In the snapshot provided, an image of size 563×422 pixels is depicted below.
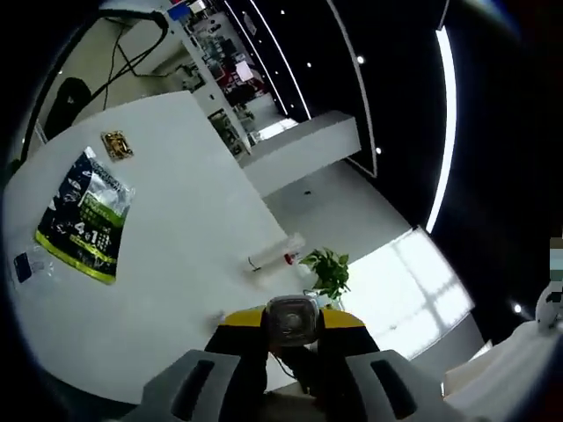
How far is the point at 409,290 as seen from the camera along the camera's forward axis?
2.167 m

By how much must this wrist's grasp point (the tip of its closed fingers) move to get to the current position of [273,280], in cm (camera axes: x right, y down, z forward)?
(-6.2, 18.3, 57.8)

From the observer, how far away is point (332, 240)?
3.076 metres

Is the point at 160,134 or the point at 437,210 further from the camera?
the point at 437,210

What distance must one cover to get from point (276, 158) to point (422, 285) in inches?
121.18

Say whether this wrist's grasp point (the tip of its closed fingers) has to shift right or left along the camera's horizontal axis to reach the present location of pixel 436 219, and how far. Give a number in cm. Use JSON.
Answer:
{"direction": "right", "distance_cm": 199.7}

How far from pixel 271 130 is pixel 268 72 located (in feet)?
6.903

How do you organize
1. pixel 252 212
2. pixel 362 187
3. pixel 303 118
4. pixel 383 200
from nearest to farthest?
pixel 252 212 → pixel 383 200 → pixel 362 187 → pixel 303 118

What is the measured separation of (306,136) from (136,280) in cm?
307.3

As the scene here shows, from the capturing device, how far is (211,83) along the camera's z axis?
1663mm

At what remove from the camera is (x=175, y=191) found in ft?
1.095

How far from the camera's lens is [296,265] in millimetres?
1459

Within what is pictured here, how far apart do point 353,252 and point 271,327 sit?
296.7 cm

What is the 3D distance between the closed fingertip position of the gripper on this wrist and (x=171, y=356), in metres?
0.182

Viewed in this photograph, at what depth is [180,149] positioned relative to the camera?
421 mm

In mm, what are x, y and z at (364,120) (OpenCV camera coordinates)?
(1343, -1816, 2774)

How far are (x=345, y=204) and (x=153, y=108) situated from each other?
3.413 meters

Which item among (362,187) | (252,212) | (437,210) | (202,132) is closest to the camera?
(202,132)

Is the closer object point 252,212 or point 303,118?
point 252,212

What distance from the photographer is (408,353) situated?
5.336ft

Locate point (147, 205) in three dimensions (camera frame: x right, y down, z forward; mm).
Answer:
(-228, -26, 233)

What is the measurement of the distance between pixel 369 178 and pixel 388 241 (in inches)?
59.29

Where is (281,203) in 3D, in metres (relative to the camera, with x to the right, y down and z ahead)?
(-0.159, -0.375, 3.879)

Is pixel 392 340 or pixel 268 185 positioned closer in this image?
pixel 392 340

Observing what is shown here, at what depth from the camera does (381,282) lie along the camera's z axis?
95.27 inches

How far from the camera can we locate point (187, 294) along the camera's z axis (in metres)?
0.244

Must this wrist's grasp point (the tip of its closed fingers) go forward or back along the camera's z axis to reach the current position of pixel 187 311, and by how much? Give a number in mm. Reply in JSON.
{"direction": "forward", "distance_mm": 99}
